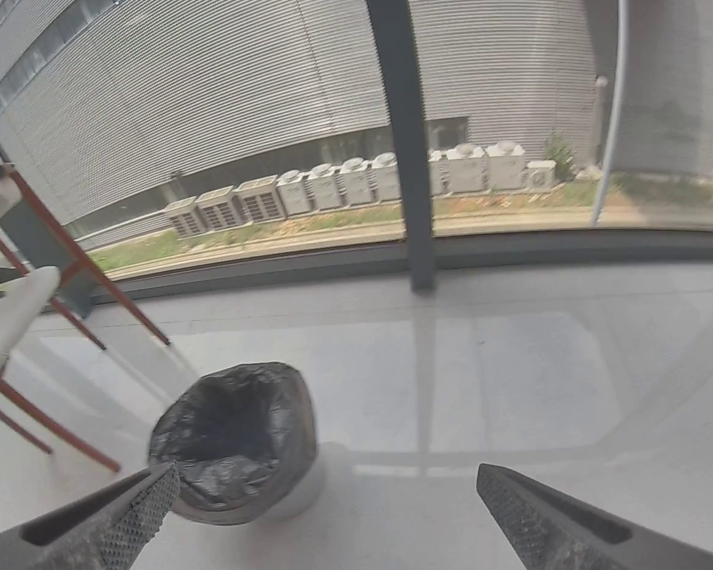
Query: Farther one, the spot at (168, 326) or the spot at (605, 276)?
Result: spot at (168, 326)
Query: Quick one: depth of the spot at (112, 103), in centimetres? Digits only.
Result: 66.4
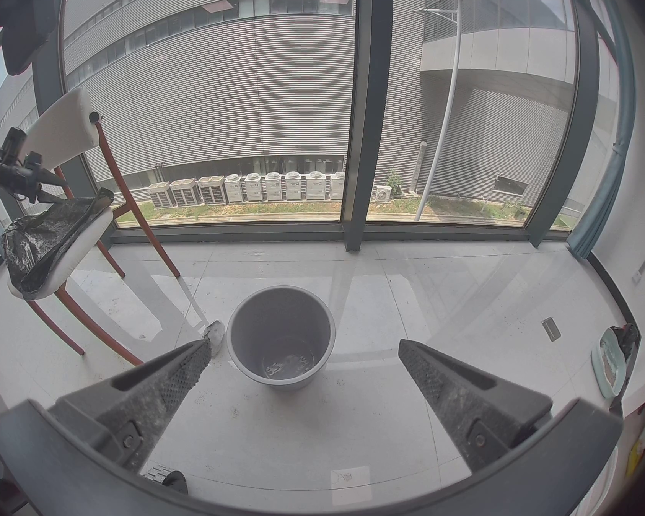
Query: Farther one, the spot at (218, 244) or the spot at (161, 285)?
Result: spot at (218, 244)
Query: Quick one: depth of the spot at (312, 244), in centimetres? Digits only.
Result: 91.7
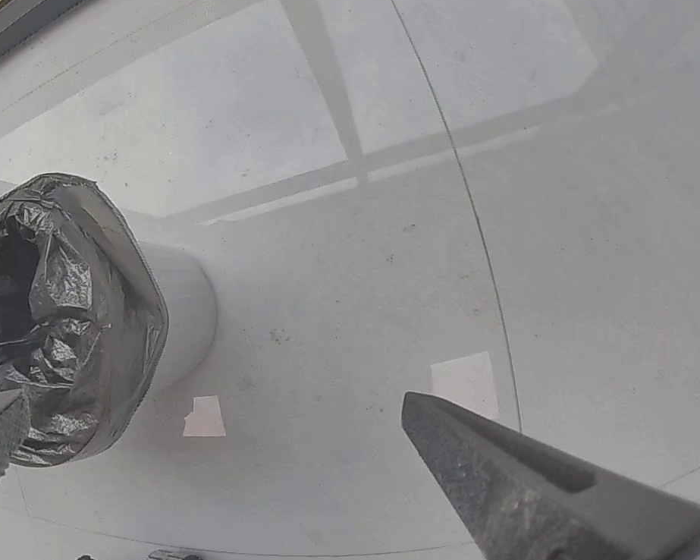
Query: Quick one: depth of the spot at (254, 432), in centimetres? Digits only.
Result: 47.5
